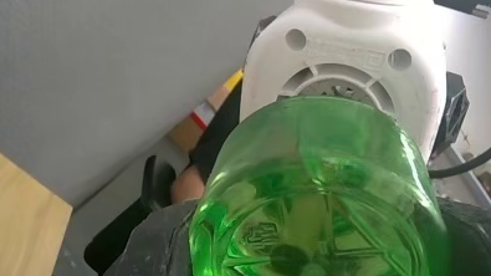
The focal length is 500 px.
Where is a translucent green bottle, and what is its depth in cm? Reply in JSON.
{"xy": [320, 249], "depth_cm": 8.5}
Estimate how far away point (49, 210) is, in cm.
52.2
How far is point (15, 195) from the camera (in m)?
0.497
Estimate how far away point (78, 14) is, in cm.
69.3
